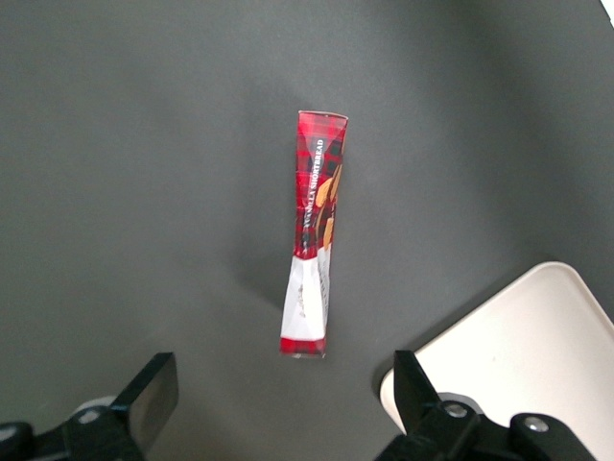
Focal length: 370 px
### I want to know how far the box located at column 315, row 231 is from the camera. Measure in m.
0.311 m

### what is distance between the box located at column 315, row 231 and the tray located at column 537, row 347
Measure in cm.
31.8 cm

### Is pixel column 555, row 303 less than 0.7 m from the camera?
yes

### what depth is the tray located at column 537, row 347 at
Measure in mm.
433 mm

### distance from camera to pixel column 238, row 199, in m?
0.413 m

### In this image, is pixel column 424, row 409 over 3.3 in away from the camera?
yes

